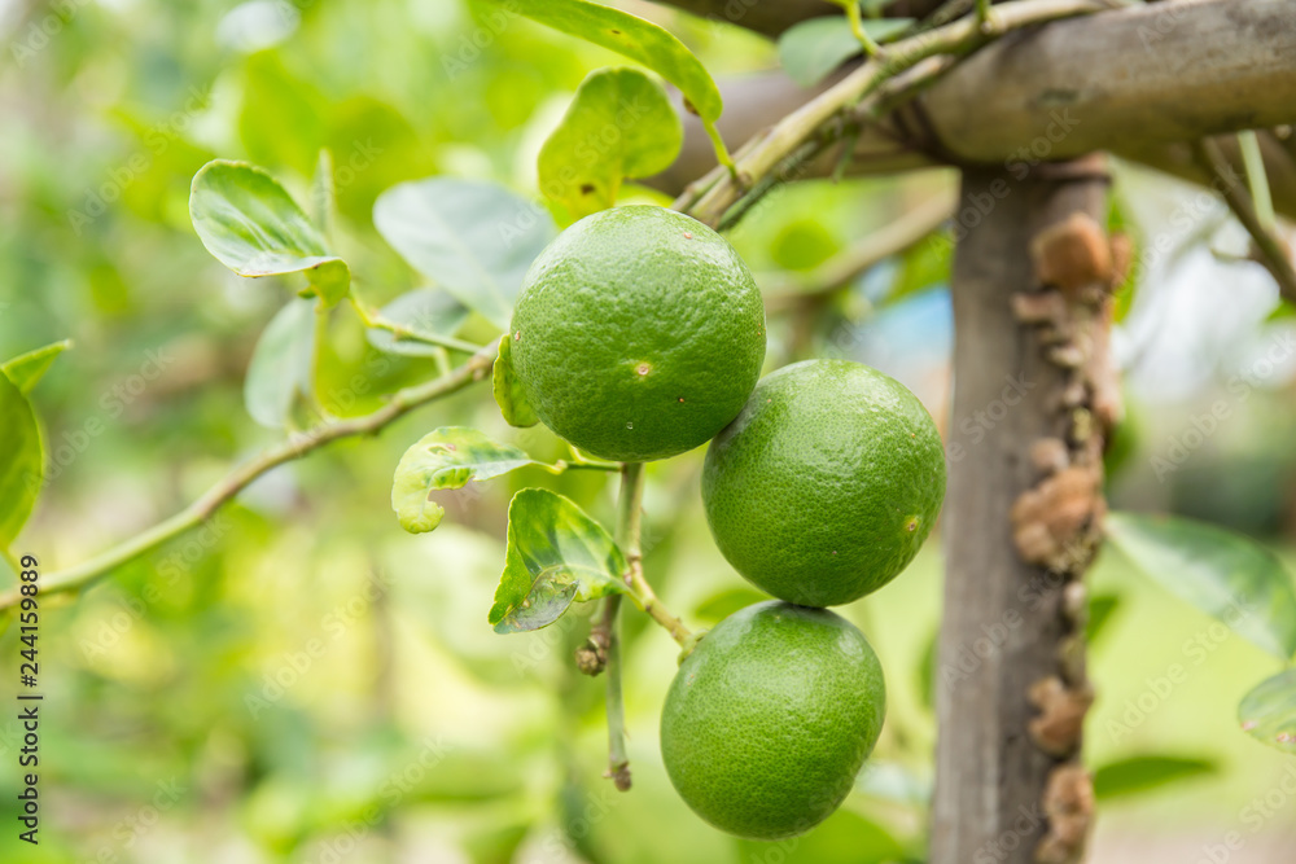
[INFO] Euclidean the citrus fruit at column 638, row 334–the thin twig at column 638, row 560 (mm): 47
[INFO] true width of the citrus fruit at column 638, row 334 (mm): 46
[INFO] est. length of the green fruit cluster (mm): 118
[INFO] the green leaf at column 465, row 238 width (mm): 29
[INFO] the thin twig at column 638, row 560 est. width (mm): 3
